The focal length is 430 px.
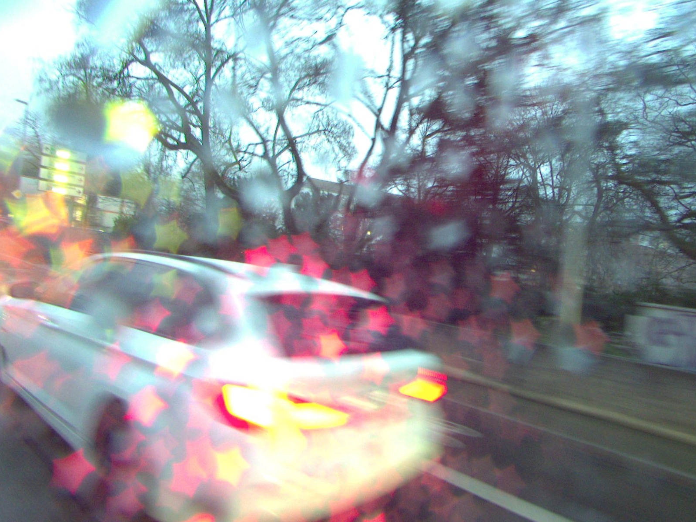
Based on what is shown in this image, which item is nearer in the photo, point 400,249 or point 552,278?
point 552,278

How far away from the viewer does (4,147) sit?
20354 millimetres

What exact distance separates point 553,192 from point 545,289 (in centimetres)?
259

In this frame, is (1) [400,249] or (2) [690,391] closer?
(2) [690,391]

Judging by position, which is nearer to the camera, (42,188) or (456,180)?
(456,180)

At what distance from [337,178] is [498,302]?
10.9 metres

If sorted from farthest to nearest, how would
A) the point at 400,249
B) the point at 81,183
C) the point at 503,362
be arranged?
the point at 81,183 → the point at 400,249 → the point at 503,362

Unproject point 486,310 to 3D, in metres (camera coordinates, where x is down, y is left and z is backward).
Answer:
(0.92, -2.65, -8.02)

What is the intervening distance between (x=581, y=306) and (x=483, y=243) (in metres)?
4.99

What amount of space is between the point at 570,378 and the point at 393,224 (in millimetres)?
4717

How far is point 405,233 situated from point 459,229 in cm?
125

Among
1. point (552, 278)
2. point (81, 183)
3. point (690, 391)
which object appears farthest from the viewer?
point (81, 183)

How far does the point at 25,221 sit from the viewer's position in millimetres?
21327

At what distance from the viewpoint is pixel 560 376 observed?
18.2ft

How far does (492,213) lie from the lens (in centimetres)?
841

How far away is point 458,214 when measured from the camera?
8160mm

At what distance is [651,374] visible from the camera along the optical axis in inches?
192

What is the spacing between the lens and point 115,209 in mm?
23237

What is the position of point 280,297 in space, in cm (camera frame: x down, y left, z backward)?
(19, 35, -231)

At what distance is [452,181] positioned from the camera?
28.5 ft

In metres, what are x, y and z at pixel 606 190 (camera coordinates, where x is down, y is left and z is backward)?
(-1.24, -4.74, -7.60)

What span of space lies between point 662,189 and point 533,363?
3.41 m

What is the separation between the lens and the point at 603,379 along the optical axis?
520 centimetres
